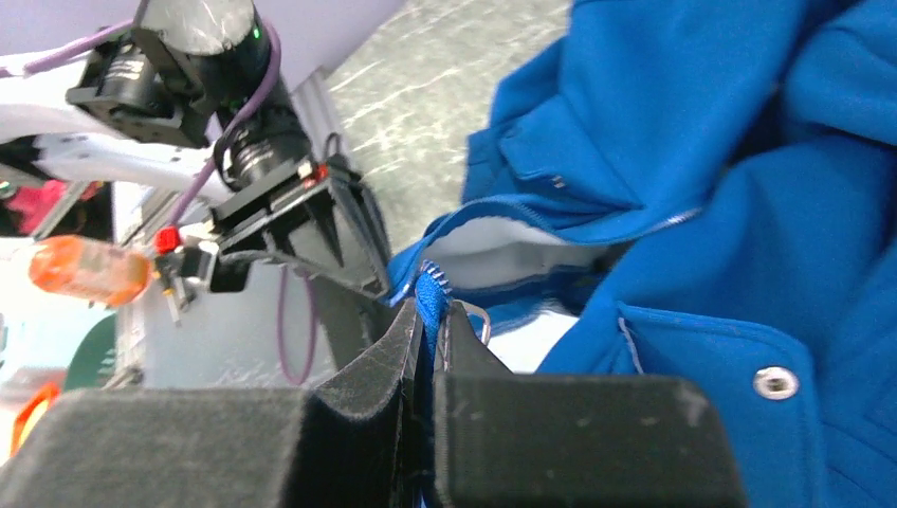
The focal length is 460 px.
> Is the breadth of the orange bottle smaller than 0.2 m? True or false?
true
